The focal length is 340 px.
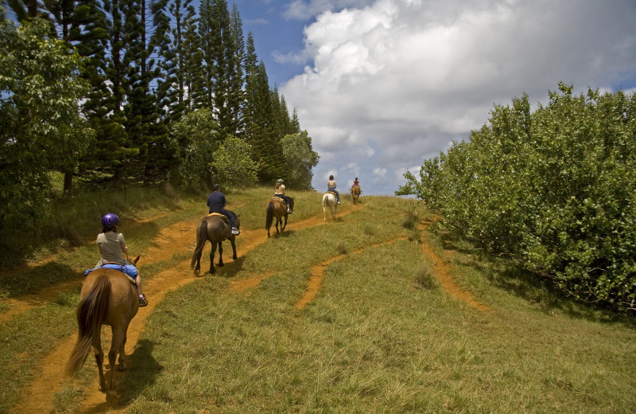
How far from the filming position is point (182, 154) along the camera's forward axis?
27078 millimetres

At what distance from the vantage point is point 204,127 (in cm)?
2716

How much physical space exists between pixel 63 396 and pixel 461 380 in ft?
21.9

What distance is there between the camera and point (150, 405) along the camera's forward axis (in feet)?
15.9

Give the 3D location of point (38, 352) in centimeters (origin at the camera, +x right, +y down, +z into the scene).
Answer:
(-514, 267, 631)

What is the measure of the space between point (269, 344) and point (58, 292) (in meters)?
6.32

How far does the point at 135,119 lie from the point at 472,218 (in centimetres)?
2132

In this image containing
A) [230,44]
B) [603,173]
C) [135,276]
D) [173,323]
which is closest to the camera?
[135,276]

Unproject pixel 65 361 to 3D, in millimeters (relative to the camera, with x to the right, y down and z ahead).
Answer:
(-4535, 2778, 6164)

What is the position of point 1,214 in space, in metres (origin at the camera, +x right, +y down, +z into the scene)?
(-8.87, 0.21, 9.62)

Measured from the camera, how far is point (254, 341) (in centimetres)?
721

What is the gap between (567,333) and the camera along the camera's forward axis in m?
10.6

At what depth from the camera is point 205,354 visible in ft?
21.3

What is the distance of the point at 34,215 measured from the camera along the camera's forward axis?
1057cm

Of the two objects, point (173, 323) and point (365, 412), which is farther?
point (173, 323)

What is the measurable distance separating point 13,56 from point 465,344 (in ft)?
47.7

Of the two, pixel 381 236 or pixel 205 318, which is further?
pixel 381 236

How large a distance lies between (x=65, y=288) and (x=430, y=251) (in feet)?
52.7

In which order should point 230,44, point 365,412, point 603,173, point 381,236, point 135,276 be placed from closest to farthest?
point 365,412
point 135,276
point 603,173
point 381,236
point 230,44

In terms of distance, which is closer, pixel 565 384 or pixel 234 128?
pixel 565 384

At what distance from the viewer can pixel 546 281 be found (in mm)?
15562

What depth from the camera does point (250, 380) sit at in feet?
18.9

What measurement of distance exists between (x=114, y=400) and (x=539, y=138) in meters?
17.3
